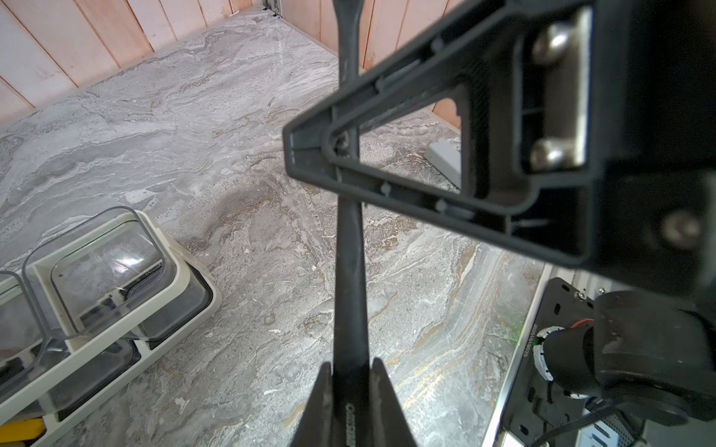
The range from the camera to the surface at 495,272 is 0.343 meters.
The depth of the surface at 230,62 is 0.447 meters.
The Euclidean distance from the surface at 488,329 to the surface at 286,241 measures 0.272 meters.
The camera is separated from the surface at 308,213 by 0.342 meters.
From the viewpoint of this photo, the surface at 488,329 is 0.310 meters away.
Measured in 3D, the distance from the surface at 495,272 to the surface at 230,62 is 0.542 meters.
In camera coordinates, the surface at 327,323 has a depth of 0.288 meters.
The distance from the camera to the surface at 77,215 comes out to 0.302 meters.
